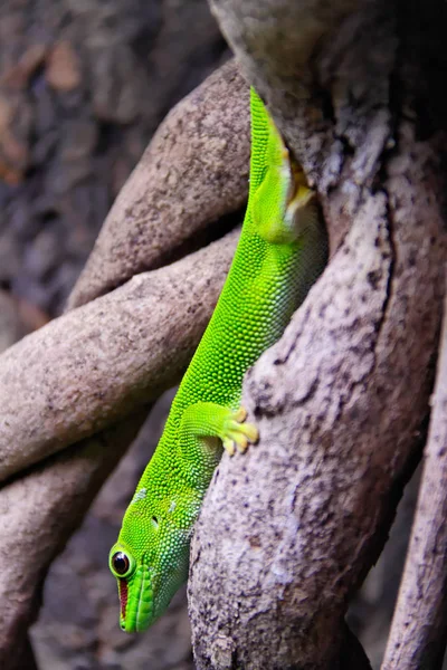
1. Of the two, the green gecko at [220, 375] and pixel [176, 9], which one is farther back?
pixel [176, 9]
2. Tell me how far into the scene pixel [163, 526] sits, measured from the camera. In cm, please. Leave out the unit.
27.8
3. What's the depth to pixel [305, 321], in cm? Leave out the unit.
21.6
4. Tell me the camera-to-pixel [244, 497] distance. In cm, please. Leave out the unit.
22.7
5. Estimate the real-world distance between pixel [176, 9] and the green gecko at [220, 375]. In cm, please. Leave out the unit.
16.2
